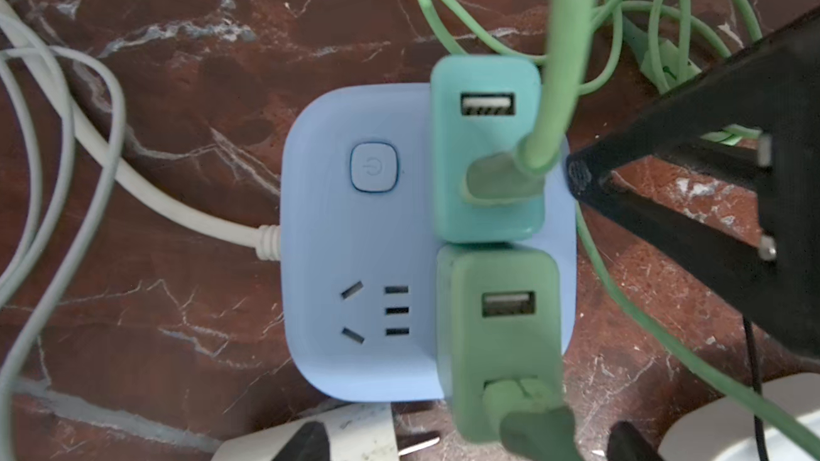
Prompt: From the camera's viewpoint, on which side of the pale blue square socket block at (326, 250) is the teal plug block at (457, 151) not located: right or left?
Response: left

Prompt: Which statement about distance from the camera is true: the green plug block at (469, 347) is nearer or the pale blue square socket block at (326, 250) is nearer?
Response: the green plug block is nearer

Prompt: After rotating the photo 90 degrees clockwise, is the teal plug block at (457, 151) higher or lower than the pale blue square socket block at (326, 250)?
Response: lower

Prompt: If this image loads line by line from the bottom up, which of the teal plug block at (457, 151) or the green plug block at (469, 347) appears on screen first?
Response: the green plug block

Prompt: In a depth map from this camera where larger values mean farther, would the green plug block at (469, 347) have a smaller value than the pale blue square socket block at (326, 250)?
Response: yes

